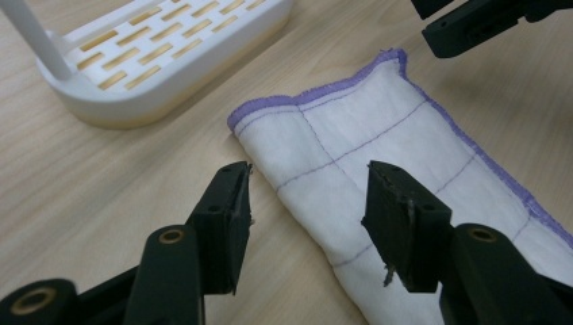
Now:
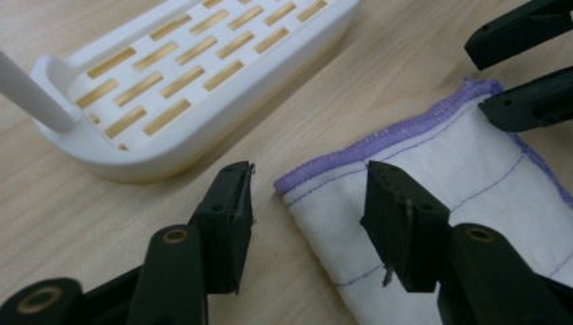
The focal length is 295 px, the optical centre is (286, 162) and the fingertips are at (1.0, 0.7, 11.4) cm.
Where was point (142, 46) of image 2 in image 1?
[123, 29]
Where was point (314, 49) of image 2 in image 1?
[259, 30]
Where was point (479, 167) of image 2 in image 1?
[388, 110]
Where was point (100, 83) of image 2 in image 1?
[90, 54]
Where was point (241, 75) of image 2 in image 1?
[199, 44]
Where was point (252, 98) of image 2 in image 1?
[209, 63]
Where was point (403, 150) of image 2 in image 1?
[330, 100]
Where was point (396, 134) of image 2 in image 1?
[324, 89]
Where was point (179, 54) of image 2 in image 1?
[152, 35]
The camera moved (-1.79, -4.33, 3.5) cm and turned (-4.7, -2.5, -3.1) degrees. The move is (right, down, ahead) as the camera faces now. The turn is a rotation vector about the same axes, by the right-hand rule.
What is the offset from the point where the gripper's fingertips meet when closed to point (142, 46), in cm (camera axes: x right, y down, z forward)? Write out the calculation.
In image 1: (123, 29)
Lens distortion: small
With the camera's turn undone = (123, 29) rotated by (4.7, 2.5, 3.1) degrees = (141, -6)
Disparity in y = -6 − 46 = -52 px
Pixels from centre = -6 − 162 = -168 px
Depth = (focal length × move down − pixels from centre × move ahead) ÷ disparity = (295 × (-4.33) − (-168) × 3.5) ÷ (-52) = (-1277.35 − (-588)) ÷ (-52) = -689.35 ÷ (-52) = 13.3 cm
Right of the camera = (x − centre x) × depth ÷ focal length = (142 − 286) × 13.3 ÷ 295 = -6.5 cm
Down from the camera = (y − centre y) × depth ÷ focal length = (46 − 162) × 13.3 ÷ 295 = -5.2 cm
From the fingertips = (right, down, depth) − fingertips = (-6.5, -5.2, 13.3) − (1.0, 0.7, 11.4) = (-7.5, -5.9, 1.9) cm
Would closing now pinch that exact spot? no
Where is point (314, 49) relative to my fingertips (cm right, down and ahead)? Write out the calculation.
In image 1: (259, 30)
Lens distortion: small
With the camera's turn undone = (259, 30) rotated by (4.7, 2.5, 3.1) degrees = (279, -1)
Disparity in y = -1 − 49 = -50 px
Pixels from centre = -1 − 162 = -163 px
Depth = (focal length × move down − pixels from centre × move ahead) ÷ disparity = (295 × (-4.33) − (-163) × 3.5) ÷ (-50) = (-1277.35 − (-570.5)) ÷ (-50) = -706.85 ÷ (-50) = 14.1 cm
Right of the camera = (x − centre x) × depth ÷ focal length = (314 − 286) × 14.1 ÷ 295 = 1.3 cm
Down from the camera = (y − centre y) × depth ÷ focal length = (49 − 162) × 14.1 ÷ 295 = -5.4 cm
From the fingertips = (right, down, depth) − fingertips = (1.3, -5.4, 14.1) − (1.0, 0.7, 11.4) = (0.3, -6.1, 2.7) cm
Would closing now pinch that exact spot? no
